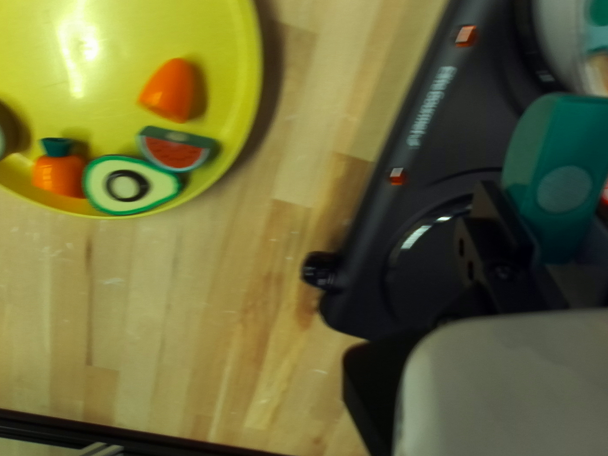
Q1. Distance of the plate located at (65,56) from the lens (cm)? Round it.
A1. About 32 cm

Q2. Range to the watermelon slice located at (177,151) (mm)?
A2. About 333 mm

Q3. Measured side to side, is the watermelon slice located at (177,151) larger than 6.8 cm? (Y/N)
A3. N

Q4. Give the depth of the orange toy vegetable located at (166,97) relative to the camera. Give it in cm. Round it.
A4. About 31 cm

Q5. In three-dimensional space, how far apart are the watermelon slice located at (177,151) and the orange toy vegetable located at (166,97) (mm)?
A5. About 40 mm

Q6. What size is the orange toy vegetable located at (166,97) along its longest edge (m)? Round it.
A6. About 0.04 m

